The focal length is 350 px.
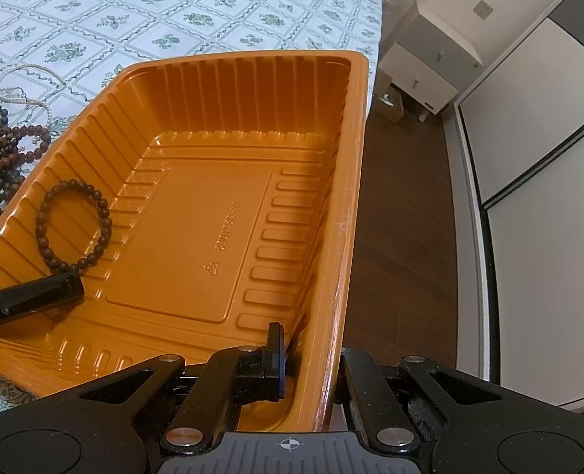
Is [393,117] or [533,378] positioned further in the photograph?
[393,117]

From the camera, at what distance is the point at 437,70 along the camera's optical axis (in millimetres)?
1508

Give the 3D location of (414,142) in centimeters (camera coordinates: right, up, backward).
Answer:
(59.9, 46.5, -164.2)

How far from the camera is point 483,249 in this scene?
1220 mm

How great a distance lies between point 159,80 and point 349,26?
1.832 ft

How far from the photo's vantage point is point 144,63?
27.0 centimetres

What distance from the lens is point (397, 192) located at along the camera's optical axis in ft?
4.50

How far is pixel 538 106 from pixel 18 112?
165.5 cm

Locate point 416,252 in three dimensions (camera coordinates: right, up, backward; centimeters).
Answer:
(45.2, -5.4, -125.4)

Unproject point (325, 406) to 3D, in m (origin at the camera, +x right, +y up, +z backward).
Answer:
(0.010, -0.049, -0.096)

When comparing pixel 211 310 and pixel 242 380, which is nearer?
pixel 242 380

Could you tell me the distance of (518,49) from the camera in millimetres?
1444

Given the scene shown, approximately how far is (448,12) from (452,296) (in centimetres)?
147.7

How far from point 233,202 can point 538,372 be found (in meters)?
0.99

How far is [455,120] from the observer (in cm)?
175.3

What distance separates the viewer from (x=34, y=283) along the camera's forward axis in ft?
0.56

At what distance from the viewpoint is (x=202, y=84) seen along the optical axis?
0.882 feet

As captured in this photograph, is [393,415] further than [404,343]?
No

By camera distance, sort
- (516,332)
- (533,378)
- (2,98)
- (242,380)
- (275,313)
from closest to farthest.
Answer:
1. (242,380)
2. (275,313)
3. (2,98)
4. (533,378)
5. (516,332)

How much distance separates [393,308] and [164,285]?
3.201 feet

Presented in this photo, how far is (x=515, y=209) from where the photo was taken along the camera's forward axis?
45.38 inches

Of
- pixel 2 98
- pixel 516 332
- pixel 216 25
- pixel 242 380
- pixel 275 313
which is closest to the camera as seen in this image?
pixel 242 380

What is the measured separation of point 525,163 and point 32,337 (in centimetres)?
151.1
